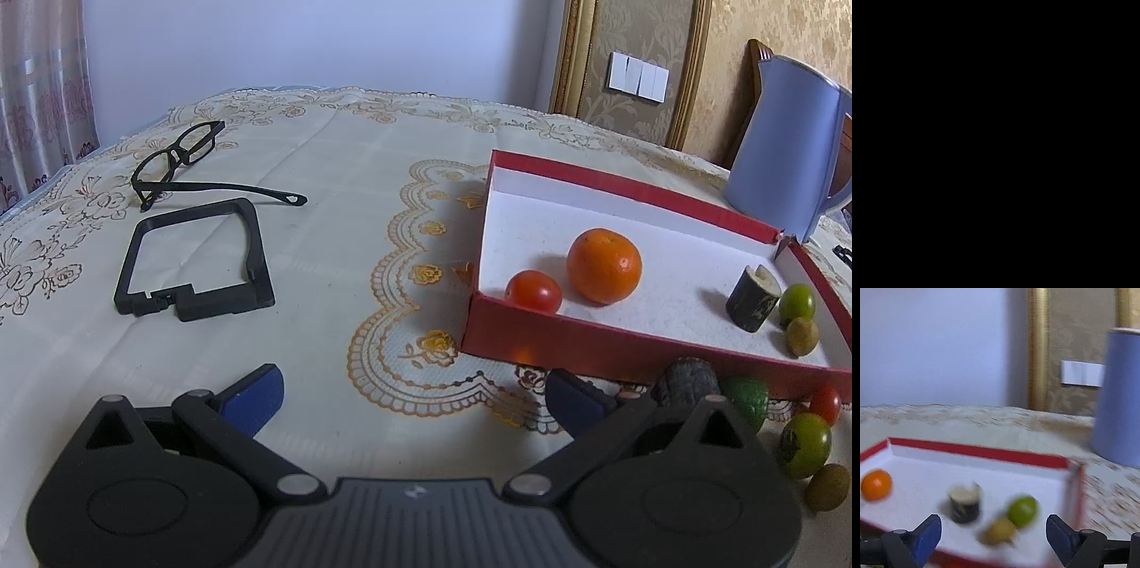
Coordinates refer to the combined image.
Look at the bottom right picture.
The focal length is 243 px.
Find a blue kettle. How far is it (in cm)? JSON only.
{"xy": [1139, 398], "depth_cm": 32.6}
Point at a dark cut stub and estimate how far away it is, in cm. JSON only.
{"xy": [965, 503], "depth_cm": 23.7}
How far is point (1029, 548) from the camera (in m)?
0.22
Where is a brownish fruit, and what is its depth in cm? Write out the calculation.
Pixel: (999, 531)
Edge pixels: (990, 545), (1011, 522)
Size in pixels = sqrt((1011 - 990)^2 + (545 - 522)^2) = 31 px
Physical size ≈ 2.9 cm
Distance from the camera = focal length * physical size / size in pixels = 243 * 2.9 / 31 = 22.7 cm
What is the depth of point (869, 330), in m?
0.90
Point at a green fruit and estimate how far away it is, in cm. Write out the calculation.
Pixel: (1023, 511)
Edge pixels: (1013, 499), (1033, 521)
Size in pixels = sqrt((1033 - 1013)^2 + (521 - 499)^2) = 30 px
Physical size ≈ 3.0 cm
Distance from the camera = focal length * physical size / size in pixels = 243 * 3.0 / 30 = 24.3 cm
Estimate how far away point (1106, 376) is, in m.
0.37
